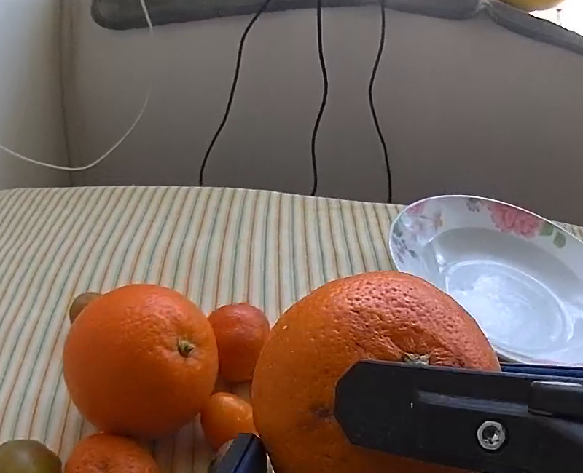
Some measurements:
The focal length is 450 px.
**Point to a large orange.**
(323, 348)

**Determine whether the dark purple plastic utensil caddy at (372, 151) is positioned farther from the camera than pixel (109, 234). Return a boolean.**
The camera can't see the dark purple plastic utensil caddy from here.

